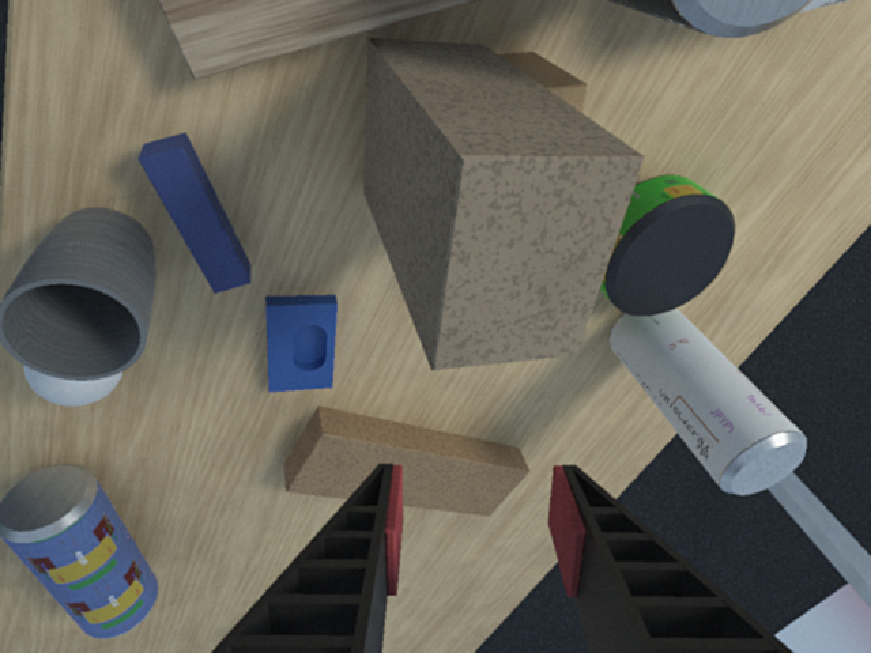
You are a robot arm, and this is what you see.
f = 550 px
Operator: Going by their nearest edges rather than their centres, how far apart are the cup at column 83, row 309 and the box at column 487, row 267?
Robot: ~10 cm
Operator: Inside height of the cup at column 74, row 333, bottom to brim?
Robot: ~6 cm
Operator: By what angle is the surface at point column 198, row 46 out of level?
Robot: ~0°
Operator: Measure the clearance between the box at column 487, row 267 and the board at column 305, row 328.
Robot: ~6 cm
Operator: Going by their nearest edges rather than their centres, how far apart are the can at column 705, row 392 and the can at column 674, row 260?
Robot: ~1 cm
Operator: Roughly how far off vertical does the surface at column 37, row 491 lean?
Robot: ~0°
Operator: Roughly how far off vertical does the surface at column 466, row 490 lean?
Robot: ~90°
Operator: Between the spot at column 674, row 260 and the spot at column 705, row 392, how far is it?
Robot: ~8 cm
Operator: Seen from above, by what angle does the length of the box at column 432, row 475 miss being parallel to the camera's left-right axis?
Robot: ~32°
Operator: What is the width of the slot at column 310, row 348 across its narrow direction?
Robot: ~2 cm
